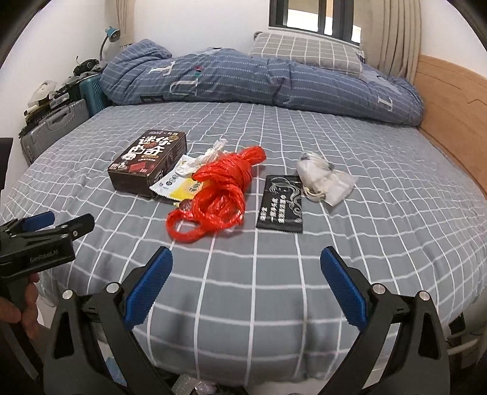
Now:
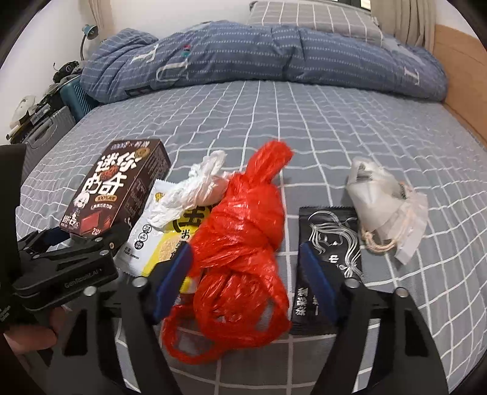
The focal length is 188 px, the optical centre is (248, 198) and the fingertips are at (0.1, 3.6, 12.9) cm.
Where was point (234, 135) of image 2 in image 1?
[231, 139]
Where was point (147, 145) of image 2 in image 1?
[176, 134]
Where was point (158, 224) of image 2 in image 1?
[182, 173]
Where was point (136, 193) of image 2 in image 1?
[169, 158]
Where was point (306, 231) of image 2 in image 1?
[269, 185]
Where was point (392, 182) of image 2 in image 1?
[323, 161]
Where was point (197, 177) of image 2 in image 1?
[212, 148]
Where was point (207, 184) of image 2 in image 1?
[214, 155]
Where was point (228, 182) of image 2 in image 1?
[225, 156]
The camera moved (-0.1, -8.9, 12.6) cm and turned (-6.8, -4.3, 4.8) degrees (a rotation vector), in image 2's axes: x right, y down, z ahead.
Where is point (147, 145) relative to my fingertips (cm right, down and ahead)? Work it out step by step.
Match in image 1: (176, 134)
Lens distortion: too large to triangulate
Estimated depth ≈ 20.3 cm
Right of the camera ≈ -12.5 cm
Down from the camera ≈ -6.5 cm
From the fingertips = (right, down, depth) - fingertips = (-12.5, -6.5, 20.3) - (0.1, 3.6, 12.9) = (-12.6, -10.1, 7.4) cm
Between the fingers? no
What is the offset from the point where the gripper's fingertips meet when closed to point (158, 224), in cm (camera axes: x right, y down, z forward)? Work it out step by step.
Match in image 1: (182, 173)
Lens distortion: small
Corrected for the turn = (182, 173) rotated by (6.8, 4.3, -4.8) degrees = (193, 156)
Disparity in y = 156 - 224 = -68 px
Pixels from centre = 156 - 198 = -42 px
Depth = (focal length · move down - pixels from centre · move ahead) / disparity = (188 · (-8.9) - (-42) · 12.6) / (-68) = (-1673.2 - (-529.2)) / (-68) = -1144 / (-68) = 16.8 cm
Right of the camera ≈ -8.8 cm
Down from the camera ≈ 2.6 cm
From the fingertips = (right, down, depth) - fingertips = (-8.8, 2.6, 16.8) - (0.1, 3.6, 12.9) = (-8.9, -1.0, 3.9) cm
Between the fingers? no
